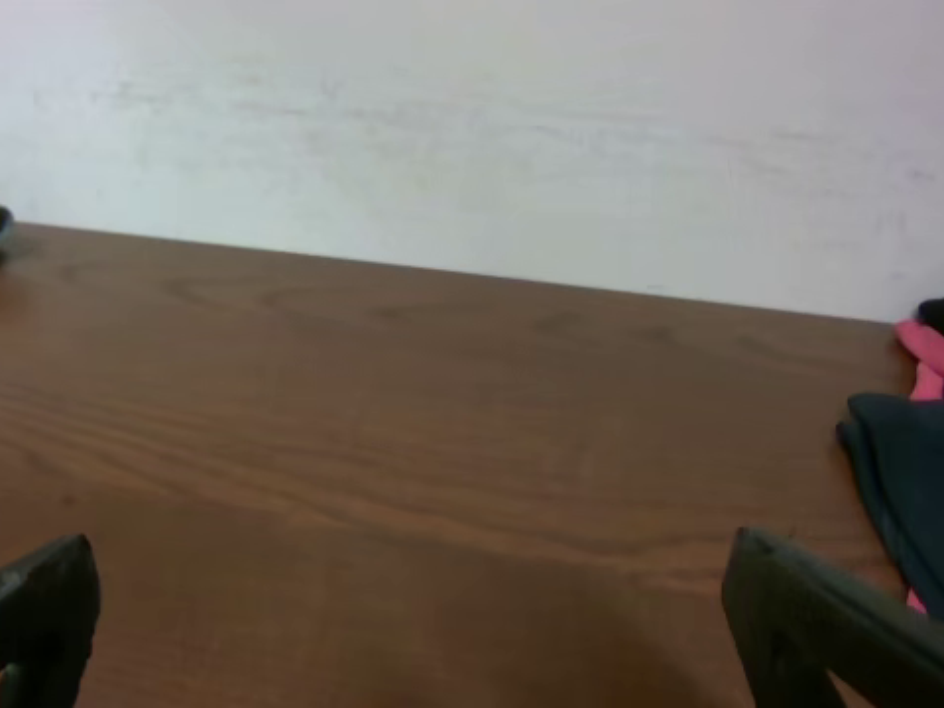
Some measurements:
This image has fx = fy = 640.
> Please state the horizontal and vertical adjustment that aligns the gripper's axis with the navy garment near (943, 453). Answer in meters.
right: 0.306 m, down: 0.132 m
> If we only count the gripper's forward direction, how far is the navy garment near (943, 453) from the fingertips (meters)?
0.235 m
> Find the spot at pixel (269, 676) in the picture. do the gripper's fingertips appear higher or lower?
higher
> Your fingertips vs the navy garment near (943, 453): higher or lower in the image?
lower
